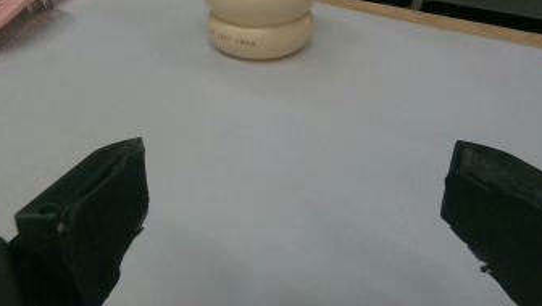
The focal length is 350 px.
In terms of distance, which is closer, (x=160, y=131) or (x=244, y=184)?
(x=244, y=184)

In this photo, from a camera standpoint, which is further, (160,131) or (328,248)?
(160,131)

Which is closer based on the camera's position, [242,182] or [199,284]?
[199,284]

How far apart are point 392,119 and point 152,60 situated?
0.703 ft

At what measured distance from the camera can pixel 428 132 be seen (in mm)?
243

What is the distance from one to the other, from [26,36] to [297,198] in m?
0.34

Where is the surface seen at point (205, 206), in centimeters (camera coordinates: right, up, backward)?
(-3.6, -2.9, -19.3)

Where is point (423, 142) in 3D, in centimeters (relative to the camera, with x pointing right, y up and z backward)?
(10.1, 0.7, -23.6)

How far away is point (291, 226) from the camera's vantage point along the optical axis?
185 mm

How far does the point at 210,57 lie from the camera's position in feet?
1.05

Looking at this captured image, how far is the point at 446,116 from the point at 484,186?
19.9 cm

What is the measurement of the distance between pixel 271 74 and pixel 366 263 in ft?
0.59

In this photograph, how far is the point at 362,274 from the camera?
167 millimetres

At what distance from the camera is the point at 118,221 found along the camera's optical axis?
0.07m

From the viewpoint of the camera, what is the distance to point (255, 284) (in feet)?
0.53

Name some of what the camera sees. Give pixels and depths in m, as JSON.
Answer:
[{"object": "cream ringed container", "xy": [260, 0], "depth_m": 0.273}]

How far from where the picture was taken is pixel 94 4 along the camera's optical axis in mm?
420

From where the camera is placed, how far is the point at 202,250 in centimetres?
17.4
